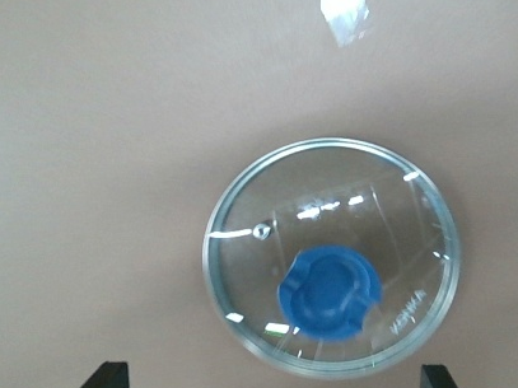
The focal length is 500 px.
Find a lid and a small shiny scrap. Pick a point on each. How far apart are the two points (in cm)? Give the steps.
Lid: at (332, 256), depth ≈ 30.3 cm
Small shiny scrap: at (343, 12), depth ≈ 30.4 cm
Offset across the image ≈ 15.1 cm
Depth offset = 30.4 - 30.3 = 0.1 cm
Distance = sqrt(offset across the image^2 + depth offset^2) = sqrt(15.1^2 + 0.1^2) = 15.1 cm
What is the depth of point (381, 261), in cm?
34.0
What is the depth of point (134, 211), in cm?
33.9
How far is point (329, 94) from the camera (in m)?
0.32
